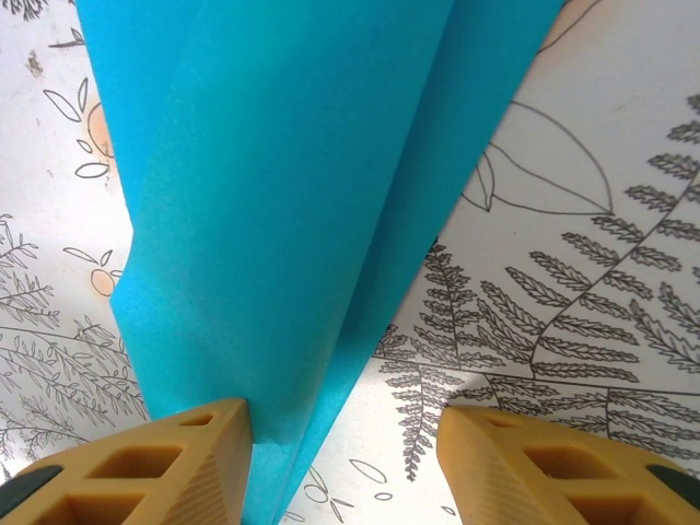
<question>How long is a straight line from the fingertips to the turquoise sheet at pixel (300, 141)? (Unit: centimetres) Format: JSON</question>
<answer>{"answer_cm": 5.9}</answer>
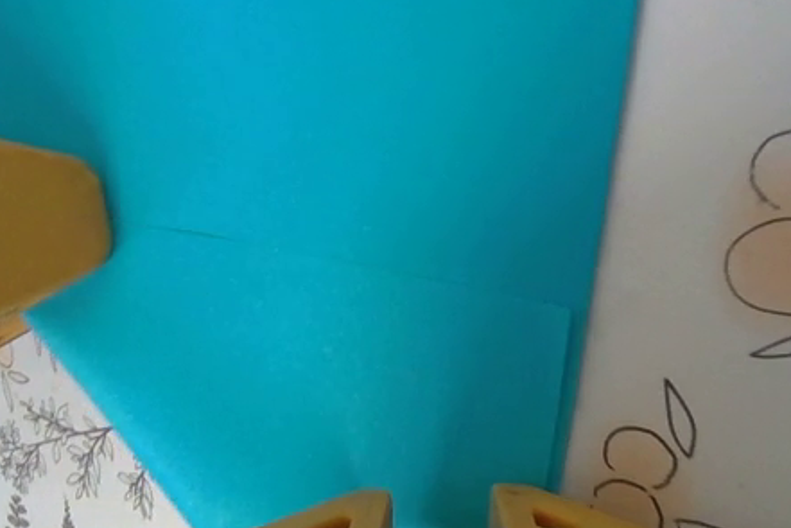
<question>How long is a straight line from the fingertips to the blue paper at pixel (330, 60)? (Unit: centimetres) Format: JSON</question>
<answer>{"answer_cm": 6.5}</answer>
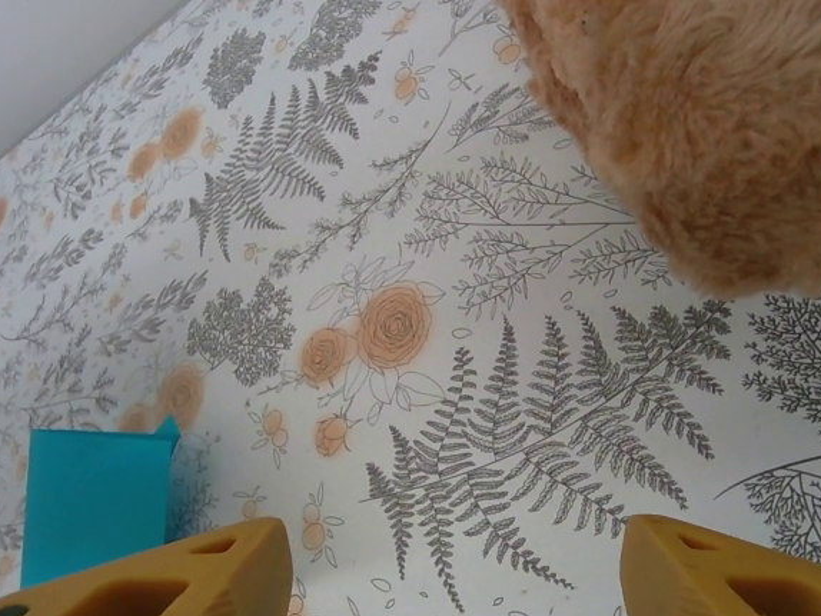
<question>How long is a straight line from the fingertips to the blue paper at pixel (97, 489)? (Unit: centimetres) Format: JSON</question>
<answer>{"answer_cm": 21.8}</answer>
